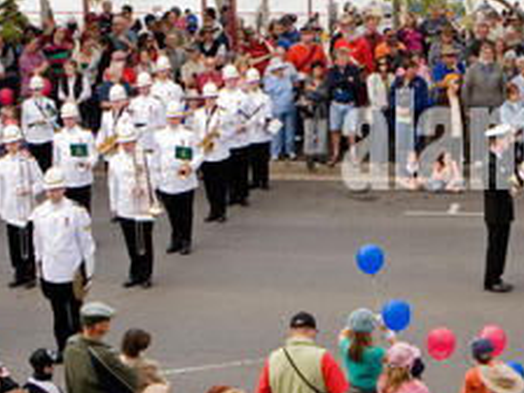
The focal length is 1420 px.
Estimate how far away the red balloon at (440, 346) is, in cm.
959.4
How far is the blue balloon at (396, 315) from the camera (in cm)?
1001.6
